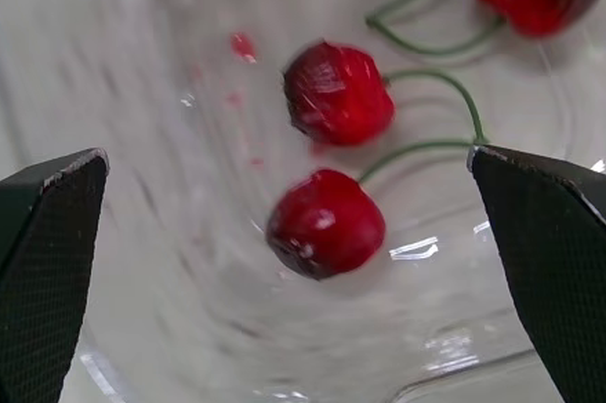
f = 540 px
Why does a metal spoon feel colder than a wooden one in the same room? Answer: Metal conducts heat away from your hand faster than wood does.
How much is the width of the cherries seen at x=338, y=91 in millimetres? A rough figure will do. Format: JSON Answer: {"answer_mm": 29}
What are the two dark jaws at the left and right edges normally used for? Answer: They are used for gripping and picking up objects.
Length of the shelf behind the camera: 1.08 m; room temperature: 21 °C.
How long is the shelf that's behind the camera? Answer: 1.08 m
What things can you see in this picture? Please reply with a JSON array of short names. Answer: ["cherries", "green stems", "clear container", "black gripper fingers", "red spots"]
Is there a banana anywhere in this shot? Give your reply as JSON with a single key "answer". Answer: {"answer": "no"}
